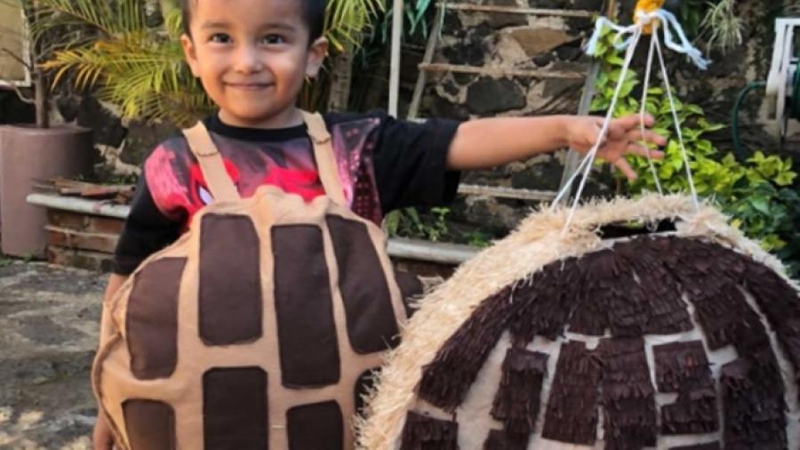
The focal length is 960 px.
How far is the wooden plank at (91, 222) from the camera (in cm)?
434.8
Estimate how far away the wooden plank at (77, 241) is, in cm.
436.7
